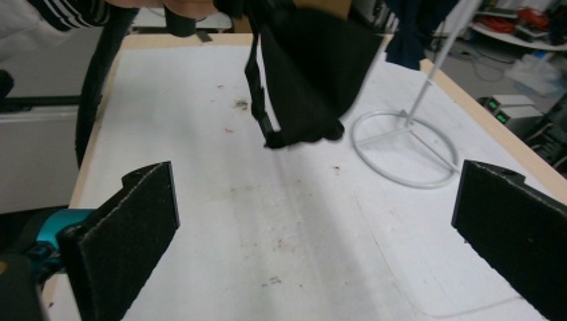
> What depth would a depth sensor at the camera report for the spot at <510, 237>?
6.9 centimeters.
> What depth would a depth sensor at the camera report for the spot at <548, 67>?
206.6 centimeters.
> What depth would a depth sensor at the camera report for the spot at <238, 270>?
23.7 centimeters.
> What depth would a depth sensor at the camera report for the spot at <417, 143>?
37.7 centimeters.
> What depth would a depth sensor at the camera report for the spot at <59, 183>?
99.4 centimeters.
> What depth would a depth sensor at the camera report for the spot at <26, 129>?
115.6 centimeters.
